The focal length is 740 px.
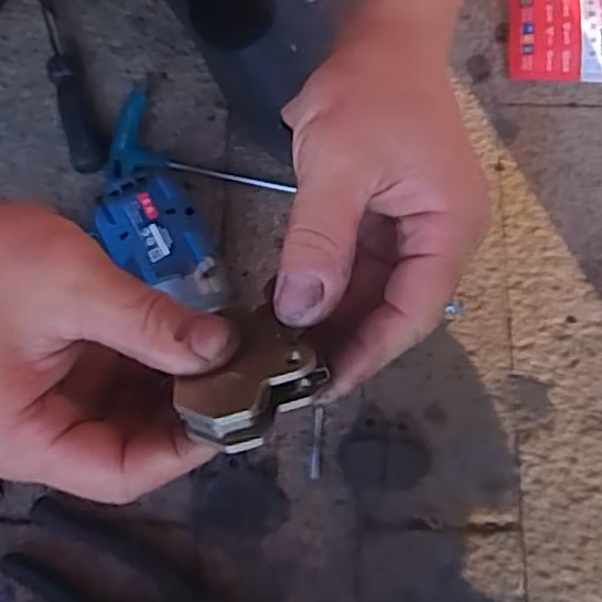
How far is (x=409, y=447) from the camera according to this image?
0.489 m

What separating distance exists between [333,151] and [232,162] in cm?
31.7

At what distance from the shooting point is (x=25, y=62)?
0.561 meters

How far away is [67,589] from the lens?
1.589ft

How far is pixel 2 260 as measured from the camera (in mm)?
231

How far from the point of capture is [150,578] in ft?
1.580

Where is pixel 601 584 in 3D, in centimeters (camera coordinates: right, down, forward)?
(18.5, 17.0, 48.1)

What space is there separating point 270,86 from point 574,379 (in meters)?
0.291

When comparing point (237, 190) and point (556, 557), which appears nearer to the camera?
point (556, 557)

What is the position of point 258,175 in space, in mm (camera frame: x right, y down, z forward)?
(-31, -94, 542)

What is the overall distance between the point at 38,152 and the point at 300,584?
34.8cm

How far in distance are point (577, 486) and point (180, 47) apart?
16.52 inches

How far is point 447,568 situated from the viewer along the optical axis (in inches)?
19.14

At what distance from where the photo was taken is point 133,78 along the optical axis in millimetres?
554

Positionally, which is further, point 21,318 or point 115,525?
point 115,525

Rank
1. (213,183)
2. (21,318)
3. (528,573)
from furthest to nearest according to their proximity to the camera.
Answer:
(213,183)
(528,573)
(21,318)

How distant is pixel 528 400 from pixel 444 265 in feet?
0.963

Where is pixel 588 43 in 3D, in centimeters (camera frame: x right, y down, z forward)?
(22.1, -19.8, 54.2)

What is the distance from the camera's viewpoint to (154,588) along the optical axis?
47.9 centimetres

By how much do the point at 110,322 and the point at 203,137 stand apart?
335mm

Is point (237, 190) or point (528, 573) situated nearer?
point (528, 573)

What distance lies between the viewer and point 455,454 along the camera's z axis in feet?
1.626

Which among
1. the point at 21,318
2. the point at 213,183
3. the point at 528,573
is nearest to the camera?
the point at 21,318
